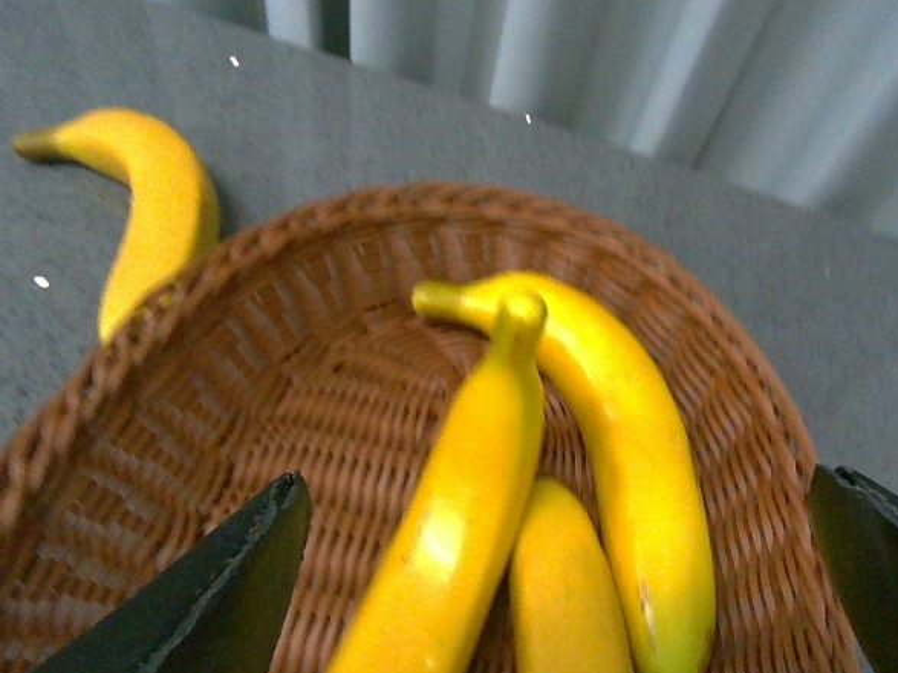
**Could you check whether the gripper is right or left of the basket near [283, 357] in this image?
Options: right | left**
right

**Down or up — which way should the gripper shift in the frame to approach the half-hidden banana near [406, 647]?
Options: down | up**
down

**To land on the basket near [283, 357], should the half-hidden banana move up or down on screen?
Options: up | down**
up

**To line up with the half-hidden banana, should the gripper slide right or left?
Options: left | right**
left

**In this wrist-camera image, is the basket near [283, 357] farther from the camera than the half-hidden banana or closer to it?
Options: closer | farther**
farther

